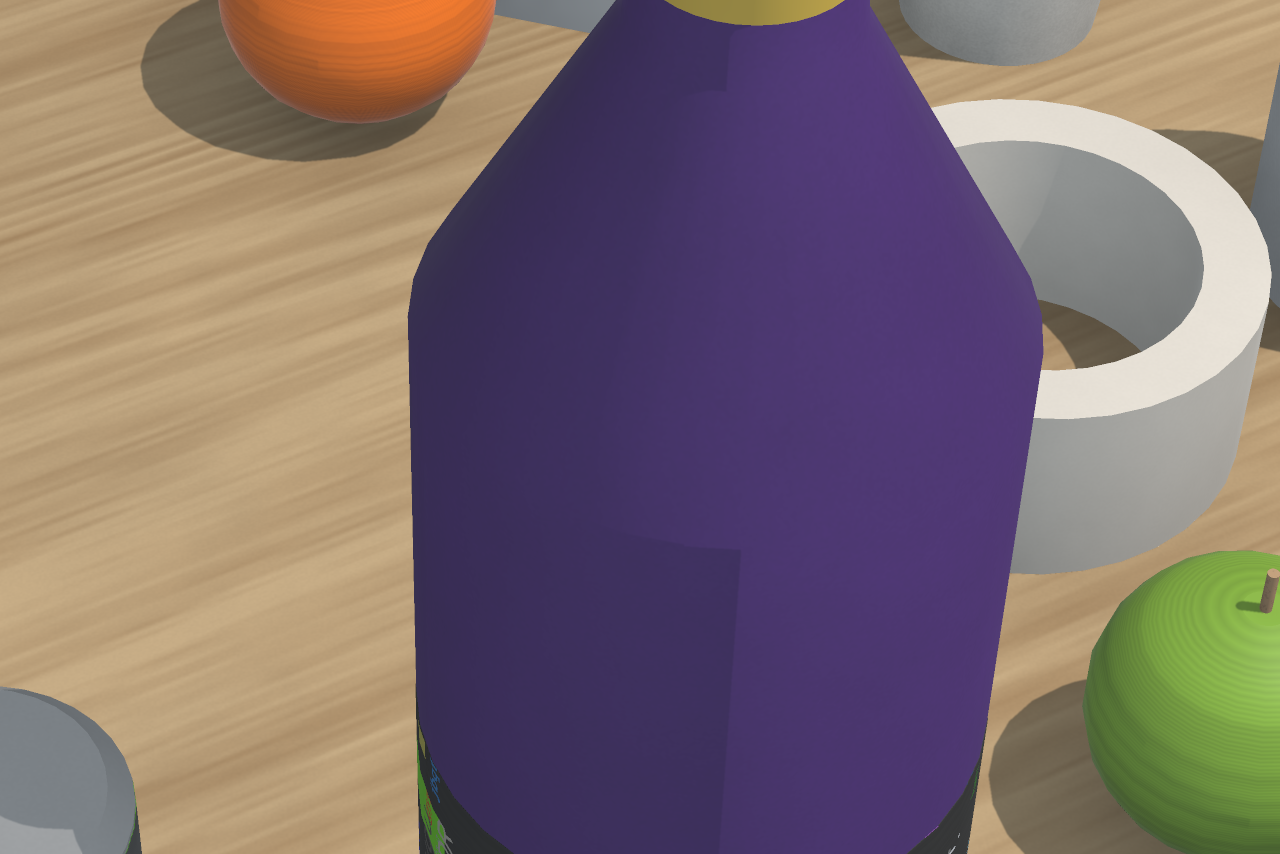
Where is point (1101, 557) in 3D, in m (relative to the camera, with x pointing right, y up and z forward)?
(0.102, -0.029, 0.769)

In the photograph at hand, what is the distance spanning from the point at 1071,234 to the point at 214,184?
0.684 feet

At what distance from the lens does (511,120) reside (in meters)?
0.87

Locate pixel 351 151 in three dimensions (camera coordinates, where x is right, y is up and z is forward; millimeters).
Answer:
(-71, 68, 864)

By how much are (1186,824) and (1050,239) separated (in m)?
0.18

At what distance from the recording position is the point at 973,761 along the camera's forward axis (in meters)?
0.53

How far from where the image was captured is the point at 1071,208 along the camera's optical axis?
0.81 meters

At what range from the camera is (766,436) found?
1.472ft

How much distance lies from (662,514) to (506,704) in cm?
5.3

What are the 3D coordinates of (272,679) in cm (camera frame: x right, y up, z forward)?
(-7.8, -5.4, 74.1)

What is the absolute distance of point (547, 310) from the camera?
45.3cm

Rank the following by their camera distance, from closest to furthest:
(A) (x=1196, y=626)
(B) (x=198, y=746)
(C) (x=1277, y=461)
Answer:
(A) (x=1196, y=626), (B) (x=198, y=746), (C) (x=1277, y=461)

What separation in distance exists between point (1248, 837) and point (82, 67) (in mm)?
370

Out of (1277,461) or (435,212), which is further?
(435,212)

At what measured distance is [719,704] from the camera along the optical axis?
475 millimetres

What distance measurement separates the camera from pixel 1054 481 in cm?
74.9

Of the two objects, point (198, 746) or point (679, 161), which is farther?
point (198, 746)

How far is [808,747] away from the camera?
484 millimetres

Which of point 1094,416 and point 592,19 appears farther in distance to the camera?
point 592,19

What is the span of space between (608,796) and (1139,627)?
22.4cm

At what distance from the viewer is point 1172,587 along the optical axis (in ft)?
2.28

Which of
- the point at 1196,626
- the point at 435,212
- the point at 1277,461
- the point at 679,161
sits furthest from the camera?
the point at 435,212

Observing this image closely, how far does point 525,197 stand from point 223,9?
16.02 inches
